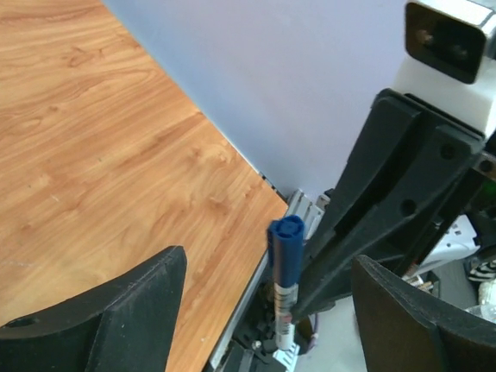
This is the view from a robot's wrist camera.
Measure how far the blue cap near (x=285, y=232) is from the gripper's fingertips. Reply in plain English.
Roughly 1.7 cm.
